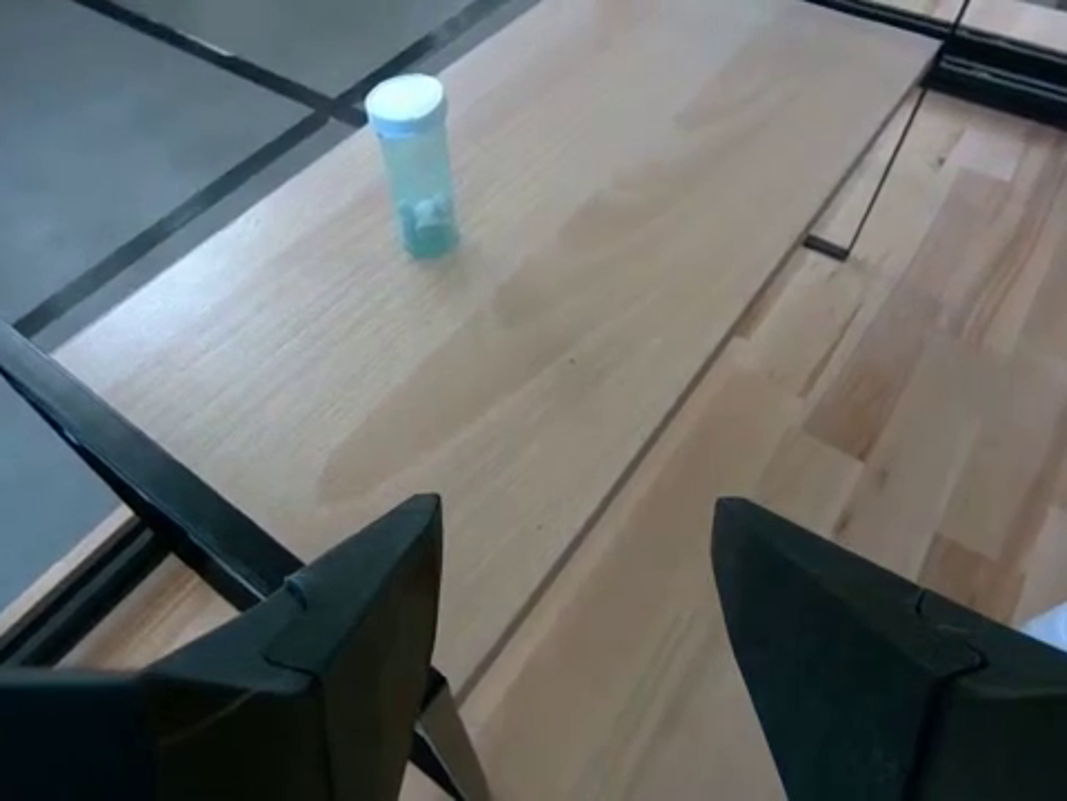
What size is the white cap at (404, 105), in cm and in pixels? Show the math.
Actual size ≈ 2.6 cm
Opposite edges: (366, 115), (442, 96)
Size in the image = √((442 − 366)² + (115 − 96)²) = 78 px
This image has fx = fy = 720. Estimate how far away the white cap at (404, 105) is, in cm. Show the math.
Distance = focal length × actual size ÷ size in the image = 720 × 2.6 ÷ 78 = 24.0 cm
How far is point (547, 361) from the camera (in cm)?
25.1
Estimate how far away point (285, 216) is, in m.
0.30
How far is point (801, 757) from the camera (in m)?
0.08
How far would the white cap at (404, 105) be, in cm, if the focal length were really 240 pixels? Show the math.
Distance = focal length × actual size ÷ size in the image = 240 × 2.6 ÷ 78 = 8.0 cm
